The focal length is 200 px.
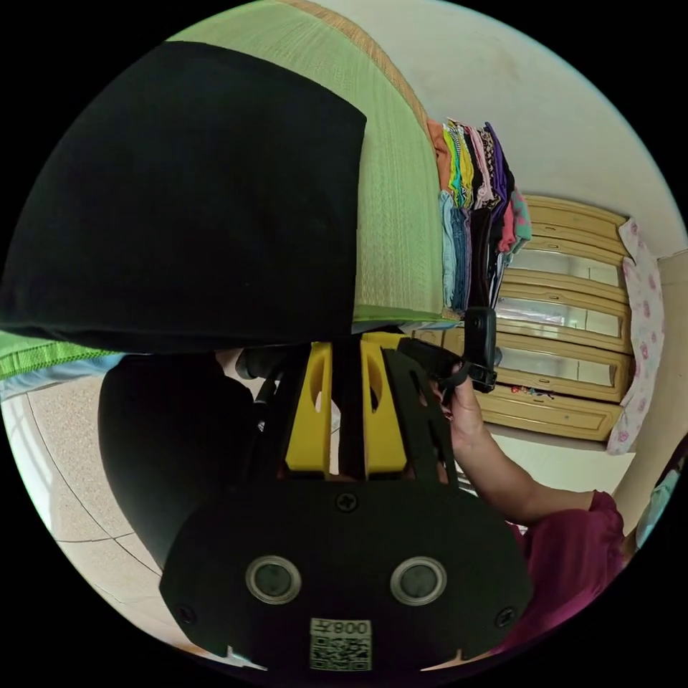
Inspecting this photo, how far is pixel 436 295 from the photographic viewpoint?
0.884m

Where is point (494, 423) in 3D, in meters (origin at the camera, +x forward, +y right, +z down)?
(2.027, 1.869, 0.902)

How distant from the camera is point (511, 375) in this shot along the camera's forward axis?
177.7cm

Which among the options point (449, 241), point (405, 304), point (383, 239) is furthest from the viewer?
point (449, 241)

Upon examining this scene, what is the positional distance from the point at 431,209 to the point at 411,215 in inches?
12.21

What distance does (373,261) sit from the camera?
422 mm

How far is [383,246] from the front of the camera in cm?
45.1

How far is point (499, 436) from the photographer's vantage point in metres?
1.873

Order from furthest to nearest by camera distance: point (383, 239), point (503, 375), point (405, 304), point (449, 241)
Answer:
point (503, 375) > point (449, 241) > point (405, 304) > point (383, 239)

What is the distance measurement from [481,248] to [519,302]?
1514mm

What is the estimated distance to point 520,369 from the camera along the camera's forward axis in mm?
1756

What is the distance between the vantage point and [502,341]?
185.9cm

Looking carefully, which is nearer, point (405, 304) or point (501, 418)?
point (405, 304)

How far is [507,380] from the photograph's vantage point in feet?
5.921

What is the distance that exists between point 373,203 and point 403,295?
277mm

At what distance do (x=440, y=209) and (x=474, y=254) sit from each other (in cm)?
30.1

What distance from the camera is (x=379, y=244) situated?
433mm

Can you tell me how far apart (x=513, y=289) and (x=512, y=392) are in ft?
3.739

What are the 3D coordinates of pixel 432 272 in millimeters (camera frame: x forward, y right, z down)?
(799, 379, -344)

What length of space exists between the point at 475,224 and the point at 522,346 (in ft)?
5.582

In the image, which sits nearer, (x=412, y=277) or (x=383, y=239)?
(x=383, y=239)

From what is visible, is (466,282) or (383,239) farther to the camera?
(466,282)

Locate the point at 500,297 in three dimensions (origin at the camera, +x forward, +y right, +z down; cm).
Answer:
(178.5, 170.0, -59.5)
